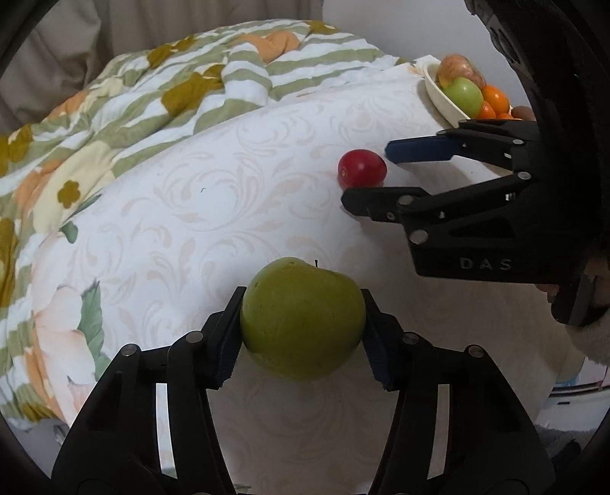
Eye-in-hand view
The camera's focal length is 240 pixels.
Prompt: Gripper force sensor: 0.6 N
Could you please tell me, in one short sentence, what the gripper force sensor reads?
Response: The gripper force sensor reads 0.6 N.

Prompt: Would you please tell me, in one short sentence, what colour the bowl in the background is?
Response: The bowl is cream or off-white.

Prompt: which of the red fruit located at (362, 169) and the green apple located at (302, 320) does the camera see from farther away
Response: the red fruit

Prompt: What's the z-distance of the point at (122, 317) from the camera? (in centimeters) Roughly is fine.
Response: 11 centimeters

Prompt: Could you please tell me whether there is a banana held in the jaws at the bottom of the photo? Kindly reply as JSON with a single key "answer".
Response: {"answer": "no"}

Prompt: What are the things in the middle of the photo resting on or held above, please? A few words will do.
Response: A pale, patterned cloth-like surface

